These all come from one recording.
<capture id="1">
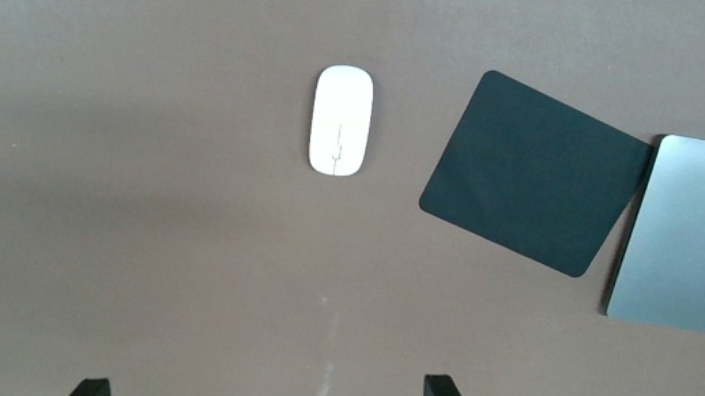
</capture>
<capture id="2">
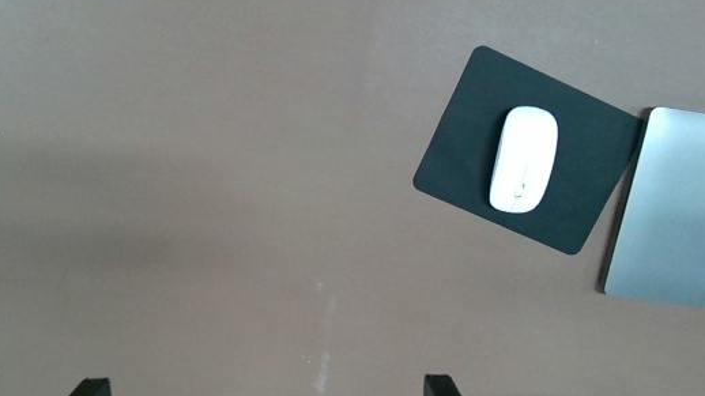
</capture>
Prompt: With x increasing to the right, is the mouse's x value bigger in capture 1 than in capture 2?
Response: no

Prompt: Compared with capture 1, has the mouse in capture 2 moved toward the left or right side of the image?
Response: right

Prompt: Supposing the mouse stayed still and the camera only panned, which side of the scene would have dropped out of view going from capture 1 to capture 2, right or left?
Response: right

